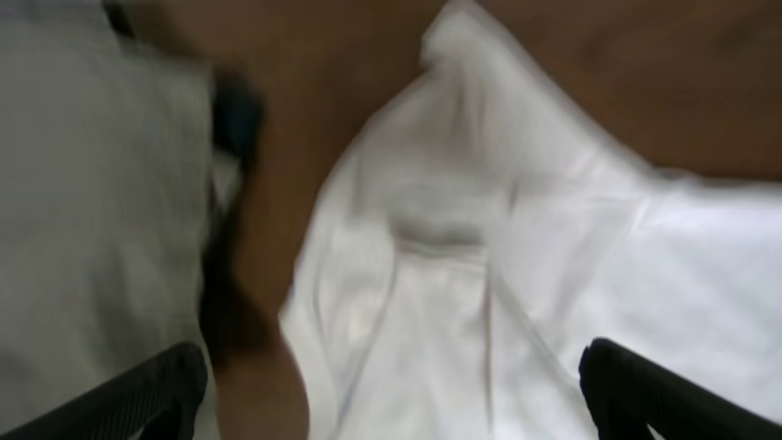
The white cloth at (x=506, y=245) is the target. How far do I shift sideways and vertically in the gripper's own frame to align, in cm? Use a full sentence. The sideways and vertical offset from the gripper's axis to the white cloth at (x=506, y=245) is 8.1cm right and 6.8cm down.
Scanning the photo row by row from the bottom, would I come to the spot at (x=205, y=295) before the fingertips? No.
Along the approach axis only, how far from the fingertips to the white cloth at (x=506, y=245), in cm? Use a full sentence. The remaining forward travel before the fingers are even with the white cloth at (x=506, y=245) is 17.6cm.
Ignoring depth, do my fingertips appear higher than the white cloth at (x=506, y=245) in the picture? No.
